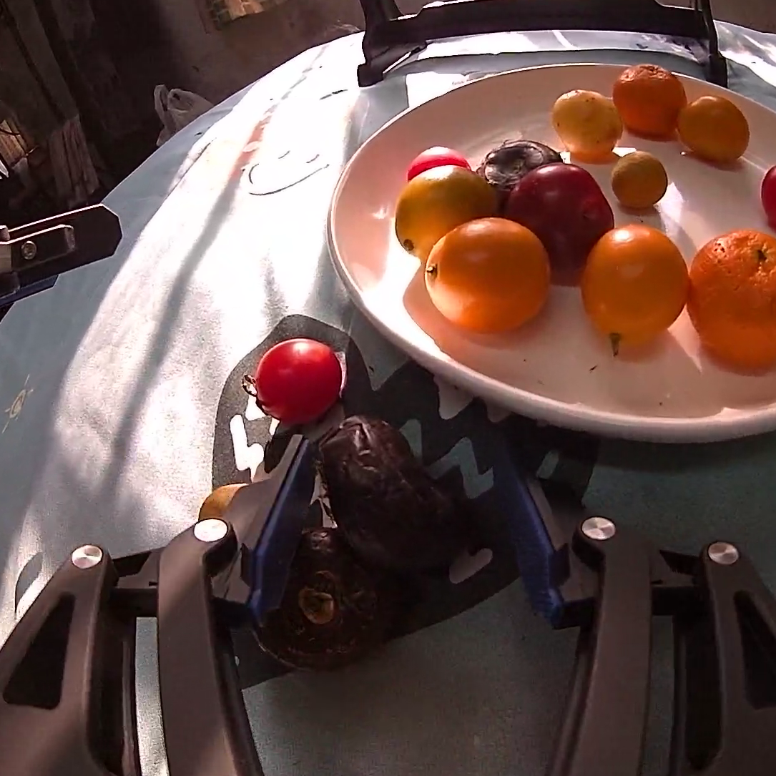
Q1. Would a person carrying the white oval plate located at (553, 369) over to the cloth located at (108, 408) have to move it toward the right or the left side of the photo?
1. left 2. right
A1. 1

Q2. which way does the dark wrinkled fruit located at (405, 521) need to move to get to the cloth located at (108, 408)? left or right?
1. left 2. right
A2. 1

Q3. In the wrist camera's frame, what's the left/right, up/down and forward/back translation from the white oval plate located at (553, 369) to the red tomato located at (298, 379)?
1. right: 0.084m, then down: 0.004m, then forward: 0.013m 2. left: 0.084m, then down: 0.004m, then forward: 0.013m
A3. 2

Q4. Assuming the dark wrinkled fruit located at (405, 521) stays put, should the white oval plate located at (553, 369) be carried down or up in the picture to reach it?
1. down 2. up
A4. 1

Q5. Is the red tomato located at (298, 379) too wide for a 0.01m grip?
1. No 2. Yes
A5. 2

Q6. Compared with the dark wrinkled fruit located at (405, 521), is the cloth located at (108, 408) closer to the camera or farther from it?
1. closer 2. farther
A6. 2

